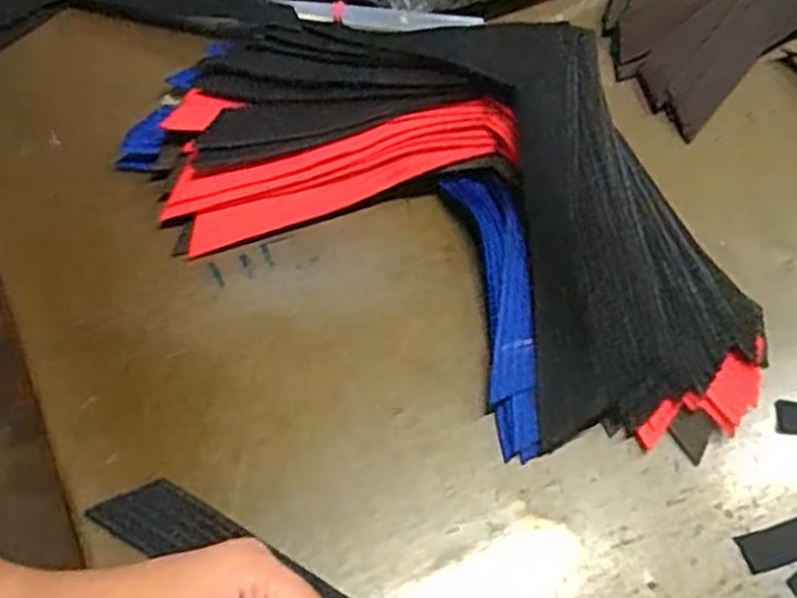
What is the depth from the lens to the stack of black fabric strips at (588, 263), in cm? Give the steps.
Edges: (196, 66), (757, 386)
Actual span across the line of sight ≈ 34.0 cm
Span in the image = √((757 - 196)² + (386 - 66)²) = 646 px
Focal length ≈ 790 px
Distance = focal length × actual span / span in the image = 790 × 34.0 / 646 = 41.6 cm
